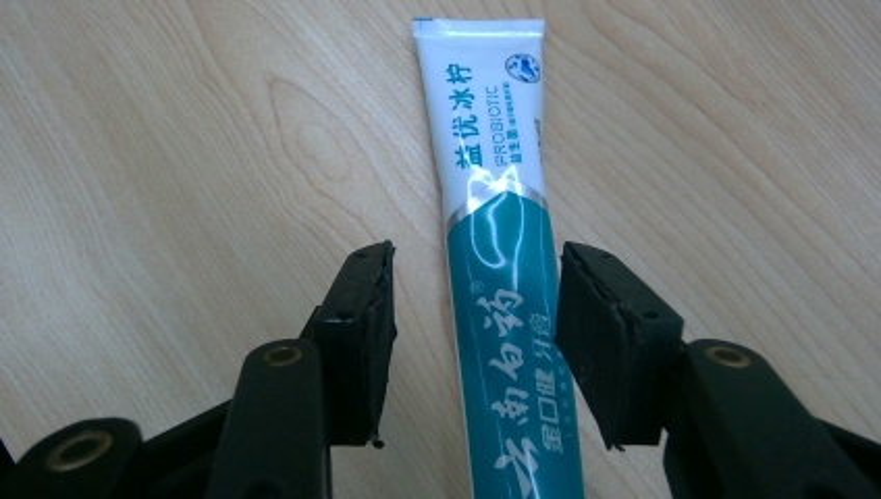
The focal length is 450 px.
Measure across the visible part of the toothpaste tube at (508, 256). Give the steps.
Real span ~ 3.1 cm
Edge pixels: (450, 262), (554, 253)
Apparent span = sqrt((554 - 450)**2 + (262 - 253)**2) = 104 px
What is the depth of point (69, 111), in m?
0.153
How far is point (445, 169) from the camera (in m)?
0.141
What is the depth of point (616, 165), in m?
0.159
